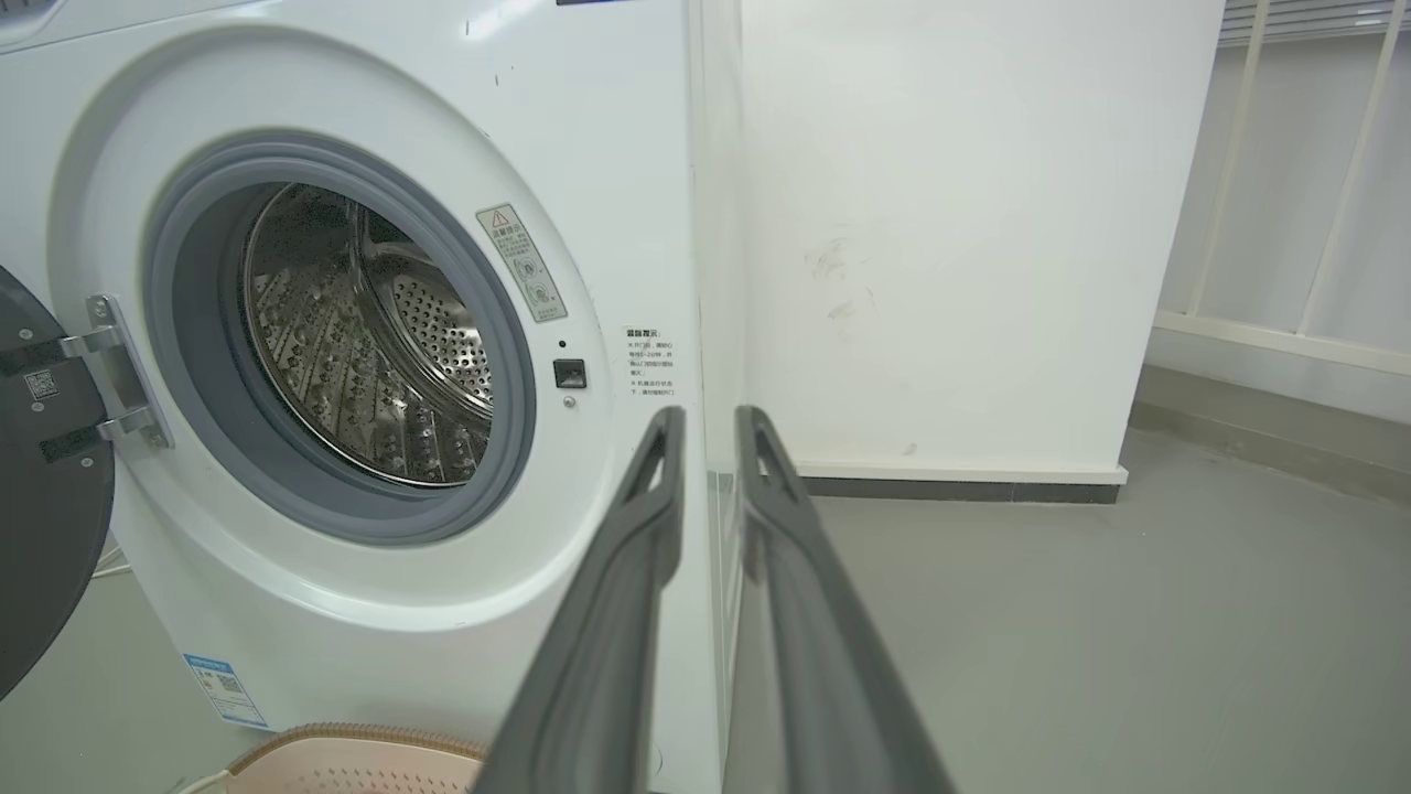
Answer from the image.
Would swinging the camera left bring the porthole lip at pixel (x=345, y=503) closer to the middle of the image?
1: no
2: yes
2
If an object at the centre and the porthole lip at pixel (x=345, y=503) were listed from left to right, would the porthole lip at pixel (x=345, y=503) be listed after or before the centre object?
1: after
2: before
2
